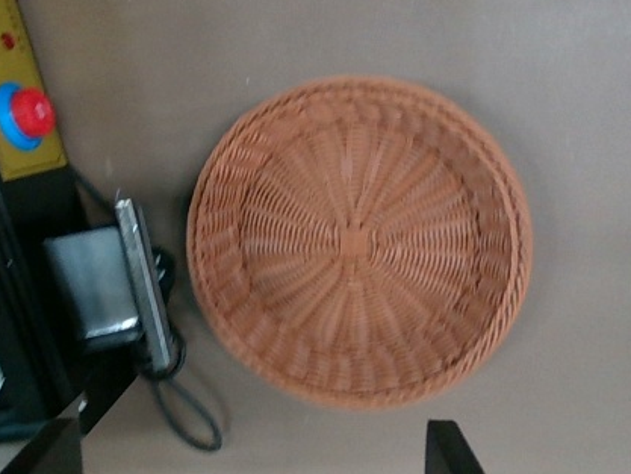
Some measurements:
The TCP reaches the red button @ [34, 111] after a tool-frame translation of 21.1 centimeters left, 10.4 centimeters up and 35.1 centimeters forward.
